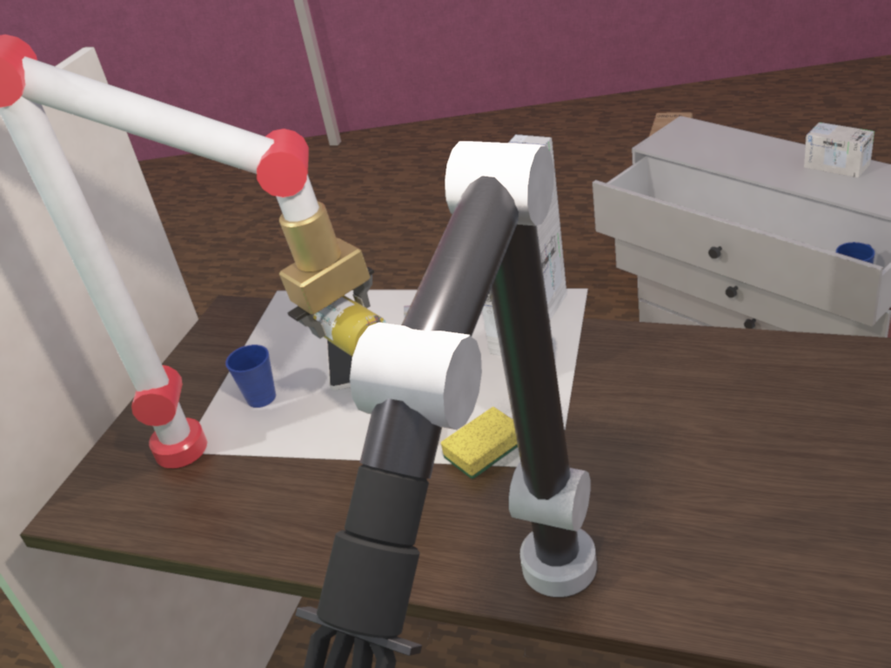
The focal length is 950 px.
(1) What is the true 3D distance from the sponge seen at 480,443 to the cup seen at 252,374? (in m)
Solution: approx. 0.37 meters
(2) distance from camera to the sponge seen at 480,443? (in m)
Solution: approx. 1.29 meters
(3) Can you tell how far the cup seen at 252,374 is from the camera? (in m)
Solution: approx. 1.43 meters
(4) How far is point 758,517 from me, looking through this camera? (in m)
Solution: approx. 1.16 meters
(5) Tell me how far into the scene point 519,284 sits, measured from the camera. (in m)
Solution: approx. 0.85 meters
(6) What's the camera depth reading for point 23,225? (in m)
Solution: approx. 1.40 meters
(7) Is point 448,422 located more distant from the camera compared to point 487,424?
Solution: no
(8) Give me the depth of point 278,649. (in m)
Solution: approx. 2.21 meters
